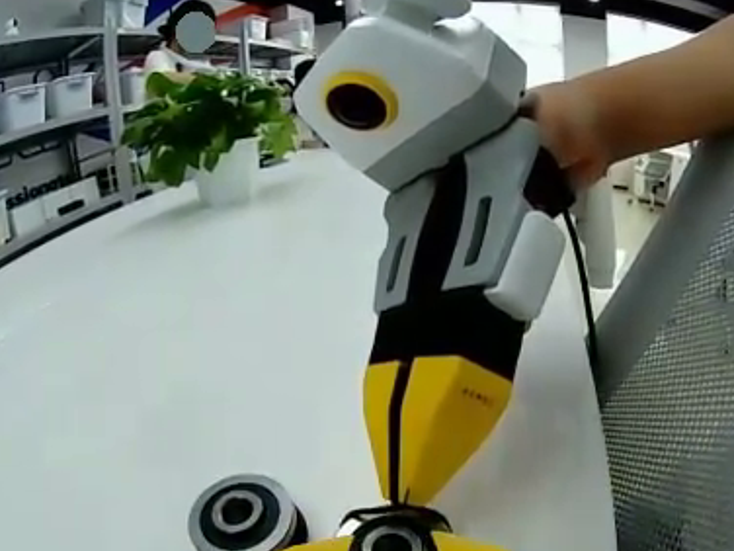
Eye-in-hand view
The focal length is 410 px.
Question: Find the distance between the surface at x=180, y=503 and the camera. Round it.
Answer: 0.15 m.

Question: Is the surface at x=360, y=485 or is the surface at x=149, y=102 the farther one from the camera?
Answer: The surface at x=149, y=102.

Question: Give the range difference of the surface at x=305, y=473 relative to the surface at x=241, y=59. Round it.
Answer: -3.03 m.

